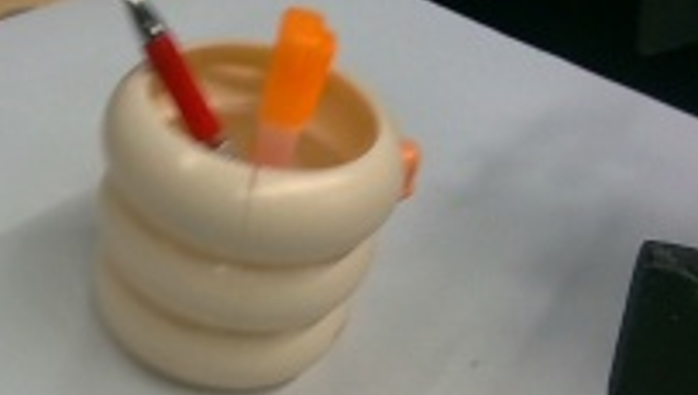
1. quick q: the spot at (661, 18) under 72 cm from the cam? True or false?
true
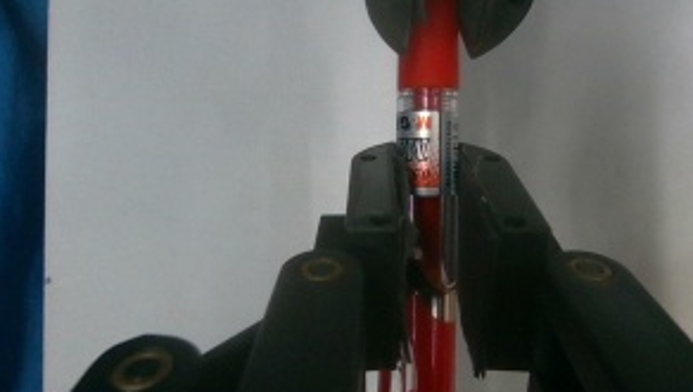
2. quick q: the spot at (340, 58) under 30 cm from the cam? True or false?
true
